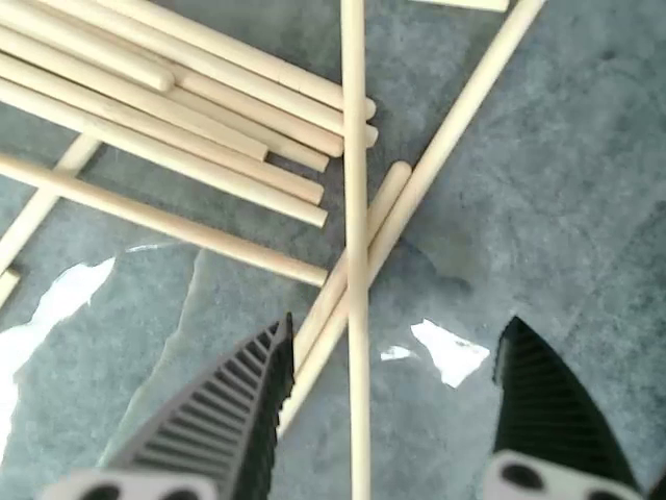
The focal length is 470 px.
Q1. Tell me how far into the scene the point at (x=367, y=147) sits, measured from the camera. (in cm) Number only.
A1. 13.2

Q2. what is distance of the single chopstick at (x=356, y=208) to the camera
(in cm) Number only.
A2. 12.7

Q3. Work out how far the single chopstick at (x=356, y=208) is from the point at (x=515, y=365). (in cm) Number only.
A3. 5.5

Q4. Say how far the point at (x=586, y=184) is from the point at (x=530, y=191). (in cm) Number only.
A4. 1.5

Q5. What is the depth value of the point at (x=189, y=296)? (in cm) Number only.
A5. 14.6

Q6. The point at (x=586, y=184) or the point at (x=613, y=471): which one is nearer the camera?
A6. point at (x=613, y=471)

